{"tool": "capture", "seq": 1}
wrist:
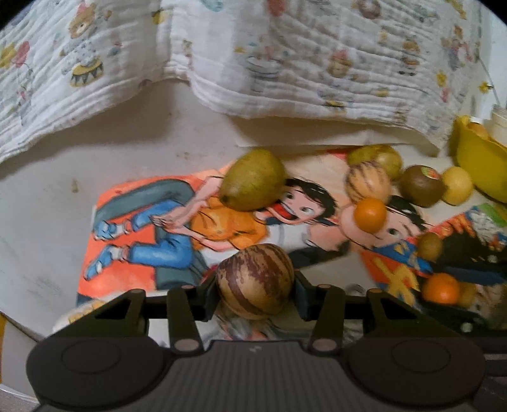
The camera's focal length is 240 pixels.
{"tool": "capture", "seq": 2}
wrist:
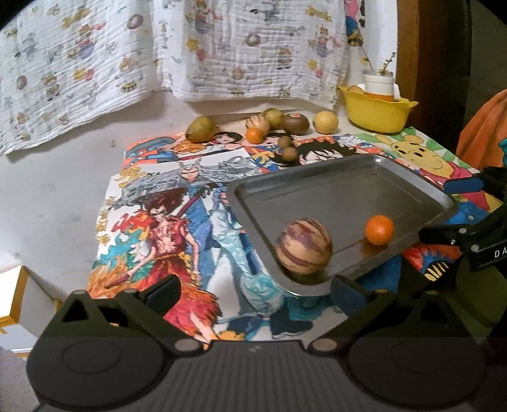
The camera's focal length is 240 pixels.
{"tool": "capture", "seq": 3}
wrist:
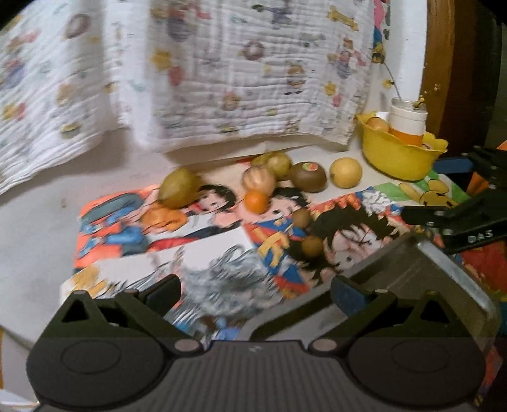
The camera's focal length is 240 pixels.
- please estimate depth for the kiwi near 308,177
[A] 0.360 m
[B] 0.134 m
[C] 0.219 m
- A
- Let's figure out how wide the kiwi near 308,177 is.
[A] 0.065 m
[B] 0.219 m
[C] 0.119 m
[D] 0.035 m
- A
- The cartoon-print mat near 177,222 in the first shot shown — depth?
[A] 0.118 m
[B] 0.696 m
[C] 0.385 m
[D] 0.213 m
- D
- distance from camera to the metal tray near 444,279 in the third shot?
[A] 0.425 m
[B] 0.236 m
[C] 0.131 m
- B
